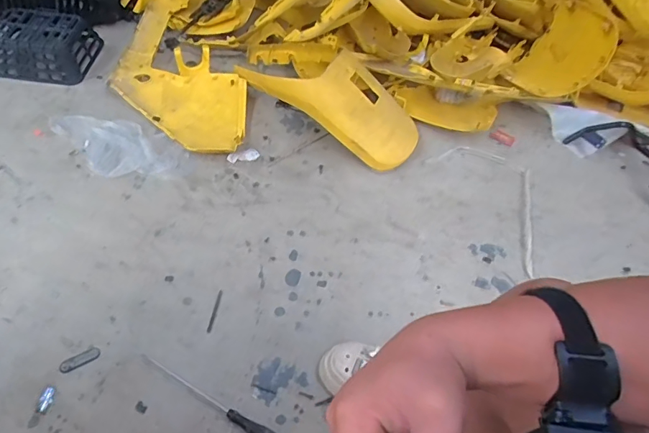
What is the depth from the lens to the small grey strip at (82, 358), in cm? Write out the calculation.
Edges: (59, 370), (100, 349)
Physical size across the view: about 8.8 cm
Size in the image = sqrt((100 - 59)^2 + (370 - 349)^2) = 46 px
Focal length: about 450 px
Distance from the camera = focal length * physical size / size in the image = 450 * 8.8 / 46 = 86.1 cm
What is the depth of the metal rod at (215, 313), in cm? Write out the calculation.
Edges: (221, 290), (208, 333)
Physical size across the view: about 9.4 cm
Size in the image = sqrt((221 - 208)^2 + (333 - 290)^2) = 45 px
Distance from the camera = focal length * physical size / size in the image = 450 * 9.4 / 45 = 94.0 cm
